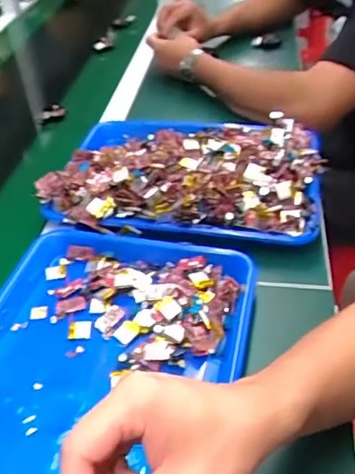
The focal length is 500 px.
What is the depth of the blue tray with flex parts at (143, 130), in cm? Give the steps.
Edge pixels: (41, 206), (319, 233)
True size ≈ 36.9 cm
Apparent size = sqrt((319 - 41)^2 + (233 - 206)^2) = 279 px
Depth = focal length * true size / apparent size = 500 * 36.9 / 279 = 66.1 cm
